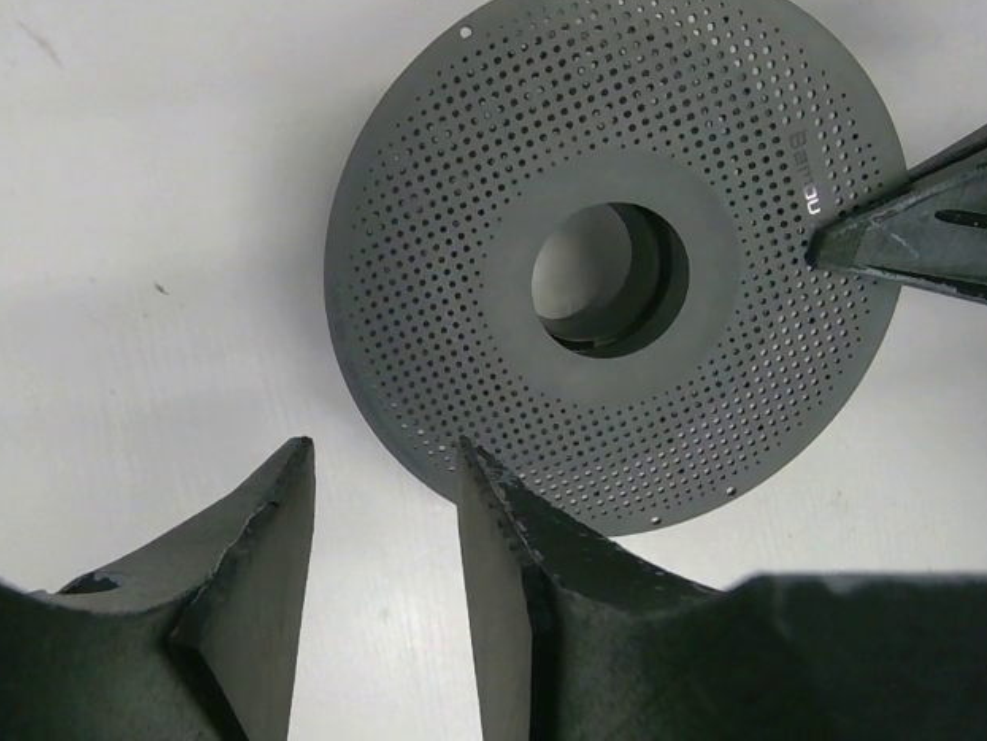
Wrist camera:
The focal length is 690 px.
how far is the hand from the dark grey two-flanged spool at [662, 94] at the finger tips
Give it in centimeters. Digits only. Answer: 15.5
